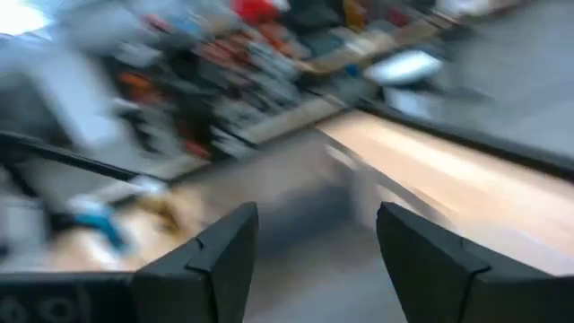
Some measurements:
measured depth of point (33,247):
57.1 centimeters
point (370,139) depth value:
62.0 centimeters
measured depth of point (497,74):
279.6 centimeters
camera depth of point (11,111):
267.0 centimeters
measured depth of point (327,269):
33.0 centimeters
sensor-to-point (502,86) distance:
253.9 centimeters
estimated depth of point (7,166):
55.7 centimeters
